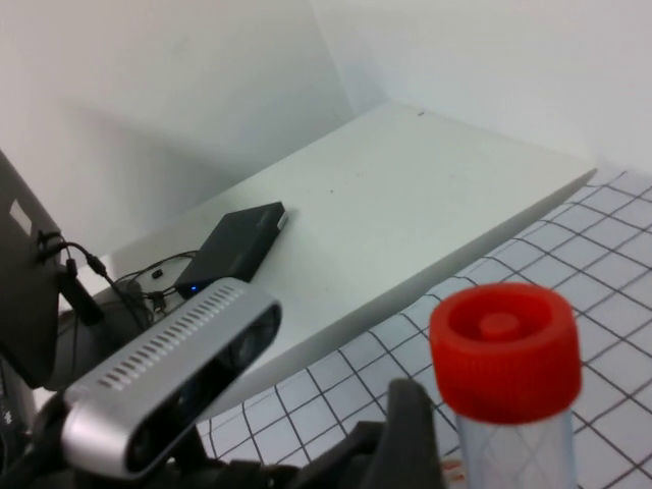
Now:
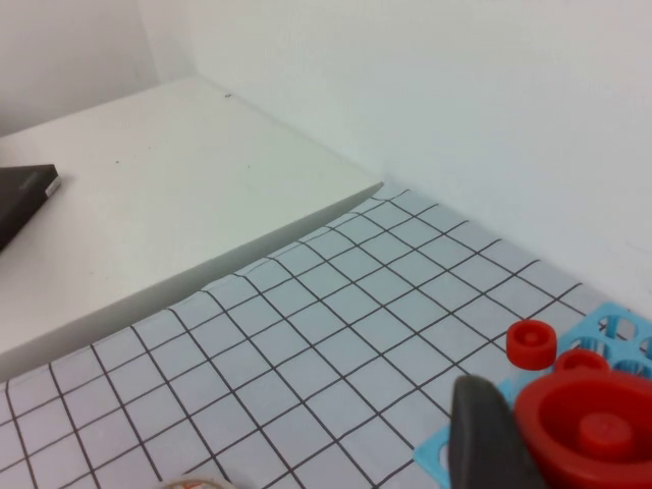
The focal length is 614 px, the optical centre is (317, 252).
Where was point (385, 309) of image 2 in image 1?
[620, 293]
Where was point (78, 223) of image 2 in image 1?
[308, 249]
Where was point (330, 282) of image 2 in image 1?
[555, 273]
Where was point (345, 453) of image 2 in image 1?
[599, 434]
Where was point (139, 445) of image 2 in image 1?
hidden
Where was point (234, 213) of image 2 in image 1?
[446, 221]
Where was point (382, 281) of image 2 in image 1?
[612, 266]
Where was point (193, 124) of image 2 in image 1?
[392, 146]
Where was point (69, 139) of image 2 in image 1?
[288, 178]
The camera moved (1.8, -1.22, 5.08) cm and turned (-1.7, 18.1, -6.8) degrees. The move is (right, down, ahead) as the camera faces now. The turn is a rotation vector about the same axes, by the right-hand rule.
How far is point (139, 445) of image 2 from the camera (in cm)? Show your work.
Match in image 1: hidden, so can't triangulate
Depth ≈ 47.1 cm
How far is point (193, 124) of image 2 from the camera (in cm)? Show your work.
Match in image 1: (392, 146)
Lens distortion: small
With the camera's turn undone = (392, 146) rotated by (1.7, -18.1, 6.8) degrees = (210, 124)
Parallax in x = 210 − 193 = 17 px
Pixels from centre = 210 − 317 = -107 px
Depth = (focal length × move right − pixels from centre × move ahead) ÷ parallax = (614 × 1.8 − (-107) × 5.08) ÷ 17 = (1105.2 − (-543.56)) ÷ 17 = 1648.76 ÷ 17 = 97.0 cm
